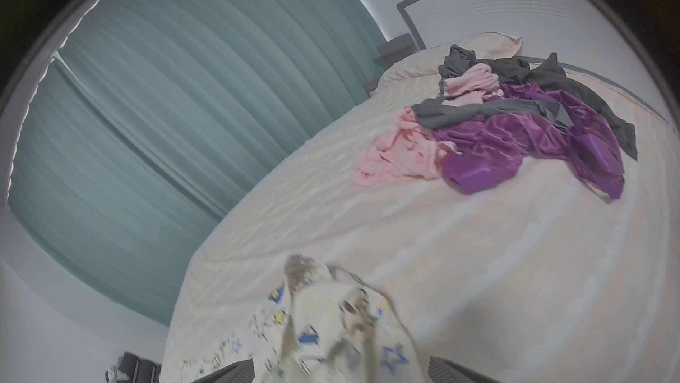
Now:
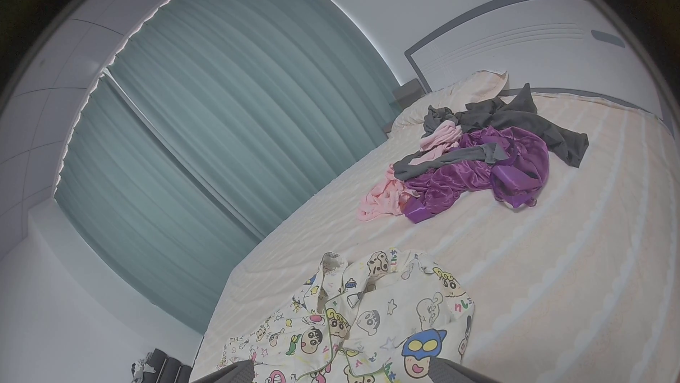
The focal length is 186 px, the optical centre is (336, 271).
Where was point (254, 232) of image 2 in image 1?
[216, 210]
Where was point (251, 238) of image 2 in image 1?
[213, 217]
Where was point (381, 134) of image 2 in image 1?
[363, 92]
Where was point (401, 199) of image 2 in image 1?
[436, 154]
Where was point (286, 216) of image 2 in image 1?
[251, 187]
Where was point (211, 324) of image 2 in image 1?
[171, 330]
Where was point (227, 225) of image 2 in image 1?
[183, 204]
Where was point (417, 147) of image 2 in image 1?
[423, 99]
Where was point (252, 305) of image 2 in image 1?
[211, 314]
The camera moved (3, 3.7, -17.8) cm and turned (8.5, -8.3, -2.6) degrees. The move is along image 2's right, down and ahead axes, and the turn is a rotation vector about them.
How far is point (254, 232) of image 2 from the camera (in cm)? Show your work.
In image 1: (216, 210)
Lens distortion: too large to triangulate
Depth ≈ 151.0 cm
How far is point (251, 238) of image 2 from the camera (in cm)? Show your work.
In image 1: (213, 217)
Lens distortion: too large to triangulate
Depth ≈ 157.0 cm
